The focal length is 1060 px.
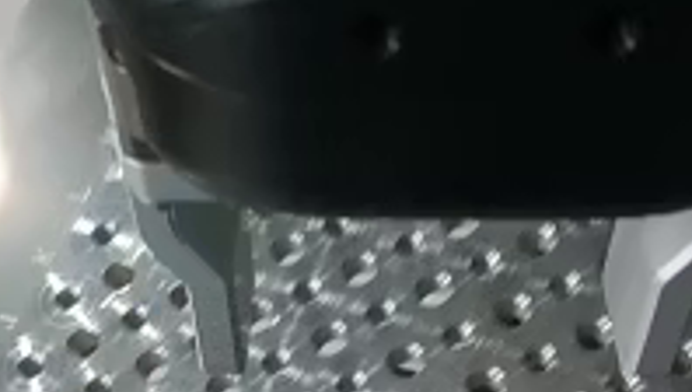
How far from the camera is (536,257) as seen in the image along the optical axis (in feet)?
0.856

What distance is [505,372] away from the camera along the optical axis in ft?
0.809

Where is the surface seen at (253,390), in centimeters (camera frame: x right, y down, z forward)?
(-2.3, 4.7, 25.6)

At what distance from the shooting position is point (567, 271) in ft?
0.845

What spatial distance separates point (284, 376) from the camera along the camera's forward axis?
25.7 centimetres

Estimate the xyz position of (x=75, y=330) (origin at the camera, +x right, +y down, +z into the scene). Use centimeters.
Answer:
(-7.0, 3.5, 27.3)

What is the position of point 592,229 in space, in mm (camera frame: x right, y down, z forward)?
(61, 8, 262)

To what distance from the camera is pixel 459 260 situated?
0.865 feet

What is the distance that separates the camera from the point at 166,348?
0.267m

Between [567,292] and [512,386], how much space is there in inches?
1.12

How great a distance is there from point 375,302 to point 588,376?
0.179ft

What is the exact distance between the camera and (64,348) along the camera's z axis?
0.271 metres

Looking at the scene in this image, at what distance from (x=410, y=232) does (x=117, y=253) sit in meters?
0.078

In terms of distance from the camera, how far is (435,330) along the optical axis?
25.5 centimetres

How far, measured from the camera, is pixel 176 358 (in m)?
0.265

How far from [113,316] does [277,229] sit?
4.8 cm
